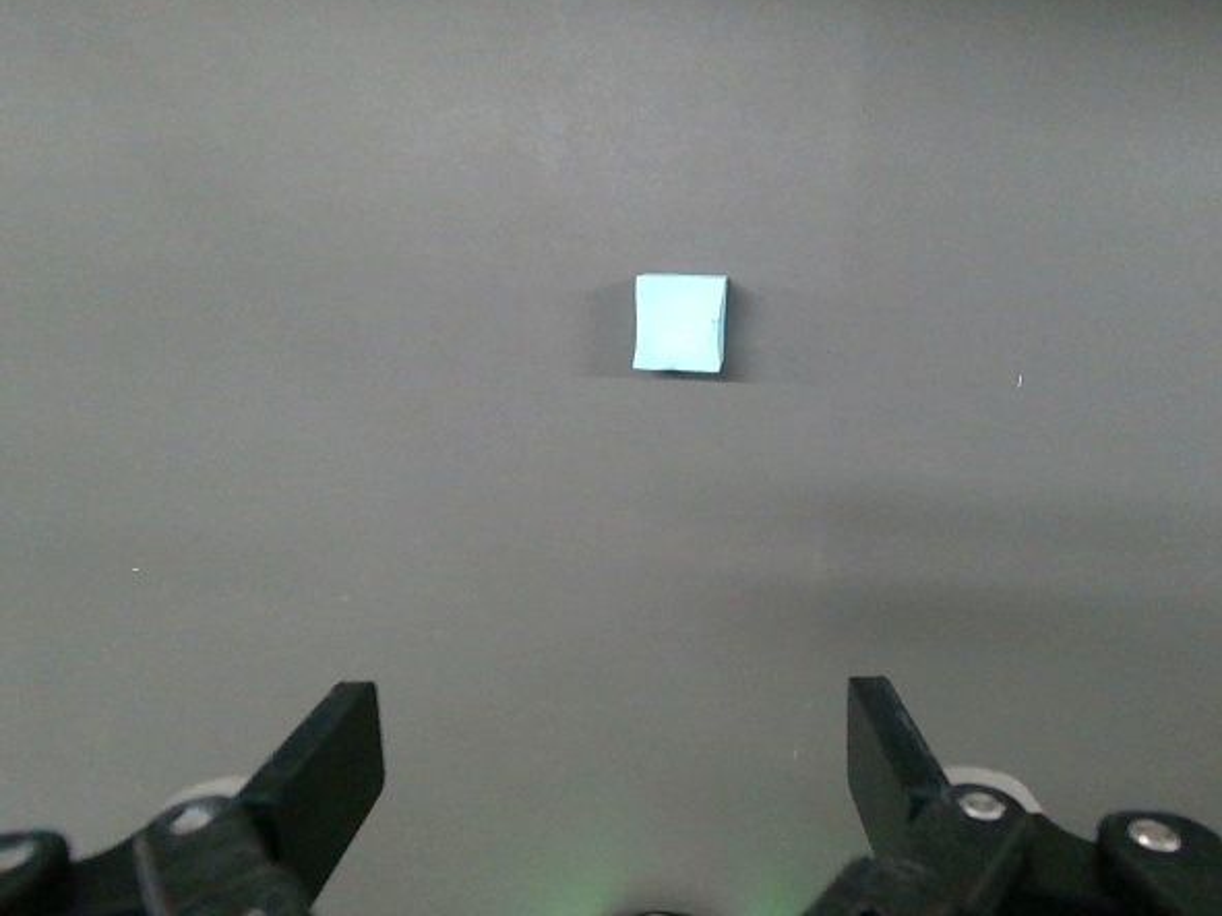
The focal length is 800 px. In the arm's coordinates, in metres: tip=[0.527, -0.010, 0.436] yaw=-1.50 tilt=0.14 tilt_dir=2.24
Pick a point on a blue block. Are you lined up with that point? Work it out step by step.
Blue block: at (677, 307)
Going straight down, the gripper lands at: (722, 414)
Error right in the picture ≈ -0.028 m
Error up in the picture ≈ 0.080 m
Picture right, in the arm's axes = (cos(yaw), sin(yaw)) = (cos(-1.50), sin(-1.50)) = (0.071, -0.997)
Picture up, in the arm's axes = (-sin(yaw), cos(yaw)) = (0.997, 0.071)
Move = error right × picture right + error up × picture up = -0.028 × (0.071, -0.997) + 0.080 × (0.997, 0.071) = (0.078, 0.034) m
New position = tip + move = (0.527, -0.010) + (0.078, 0.034) = (0.605, 0.024) m
Length of the move = √(0.078² + 0.034²) = 0.085 m
Lined up (within 0.02 m)? 0.085 ≥ 0.02, so no
